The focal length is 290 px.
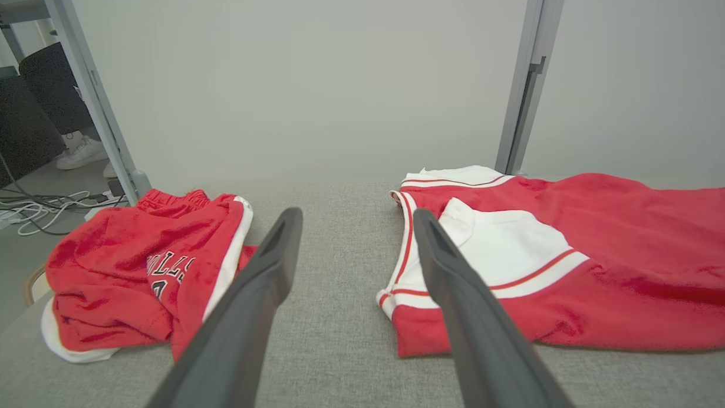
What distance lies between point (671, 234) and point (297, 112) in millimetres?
672

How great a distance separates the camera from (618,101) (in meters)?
0.608

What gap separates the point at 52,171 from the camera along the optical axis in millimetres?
1510

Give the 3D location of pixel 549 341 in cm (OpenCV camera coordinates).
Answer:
(12.3, 9.0, 18.6)

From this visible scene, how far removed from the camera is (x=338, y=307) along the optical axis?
226 mm

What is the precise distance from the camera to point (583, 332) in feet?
0.602

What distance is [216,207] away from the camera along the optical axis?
286mm

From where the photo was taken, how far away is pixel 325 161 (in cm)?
75.4

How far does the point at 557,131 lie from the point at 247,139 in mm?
757

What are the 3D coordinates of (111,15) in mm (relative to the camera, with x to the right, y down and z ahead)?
(-558, -420, 607)

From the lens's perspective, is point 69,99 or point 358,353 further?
point 69,99

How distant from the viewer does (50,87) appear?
134.9 centimetres

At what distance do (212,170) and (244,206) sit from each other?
1.957ft

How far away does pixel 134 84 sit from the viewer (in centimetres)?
68.8

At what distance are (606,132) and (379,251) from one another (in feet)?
2.292

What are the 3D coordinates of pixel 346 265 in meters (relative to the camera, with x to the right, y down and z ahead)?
(-0.015, 0.056, 0.264)

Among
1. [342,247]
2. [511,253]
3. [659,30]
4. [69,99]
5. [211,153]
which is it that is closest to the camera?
[511,253]

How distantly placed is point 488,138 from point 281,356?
0.656 m

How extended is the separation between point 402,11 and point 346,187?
0.406 m

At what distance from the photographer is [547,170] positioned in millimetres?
712

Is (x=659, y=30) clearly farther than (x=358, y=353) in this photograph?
Yes

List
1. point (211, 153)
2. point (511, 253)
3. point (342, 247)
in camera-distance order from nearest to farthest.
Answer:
point (511, 253) < point (342, 247) < point (211, 153)
